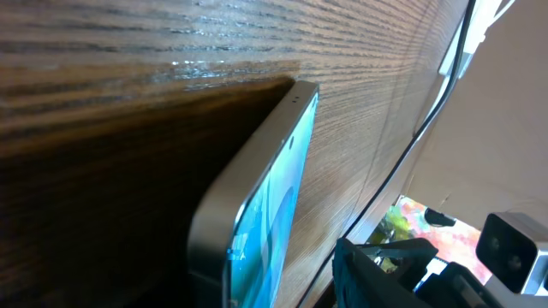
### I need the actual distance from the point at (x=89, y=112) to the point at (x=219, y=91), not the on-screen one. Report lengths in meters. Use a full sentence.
The real-world distance between the point at (x=89, y=112) and the point at (x=219, y=91) is approximately 0.029 m.

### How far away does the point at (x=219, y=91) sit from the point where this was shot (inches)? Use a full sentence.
The camera is separated from the point at (x=219, y=91) by 2.7 in.

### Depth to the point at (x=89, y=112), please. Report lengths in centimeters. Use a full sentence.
From the viewpoint of this photo, the point at (x=89, y=112) is 4.6 cm away.

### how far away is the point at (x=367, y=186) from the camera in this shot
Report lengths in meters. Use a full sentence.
The point at (x=367, y=186) is at a depth of 0.297 m.

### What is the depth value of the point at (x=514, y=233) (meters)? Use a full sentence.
The point at (x=514, y=233) appears at a camera distance of 0.182 m.

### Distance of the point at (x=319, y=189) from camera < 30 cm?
Yes.

